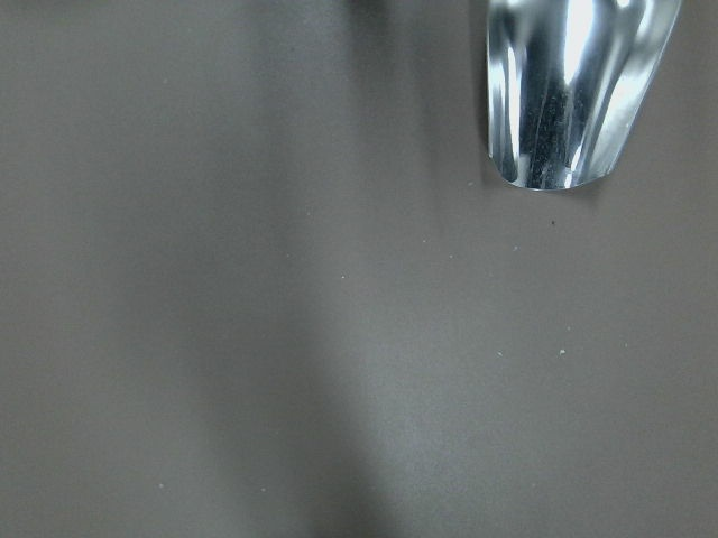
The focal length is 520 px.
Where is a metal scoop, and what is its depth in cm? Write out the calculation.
Pixel: (572, 62)
Endpoints: (488, 94), (644, 94)
Size in the image = 644 − 488 = 156 px
Real size ≈ 8.3 cm
Depth = focal length × real size ÷ size in the image = 520 × 8.3 ÷ 156 = 27.7 cm
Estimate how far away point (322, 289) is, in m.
0.320
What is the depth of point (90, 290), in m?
0.323
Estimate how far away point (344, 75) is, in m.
0.307
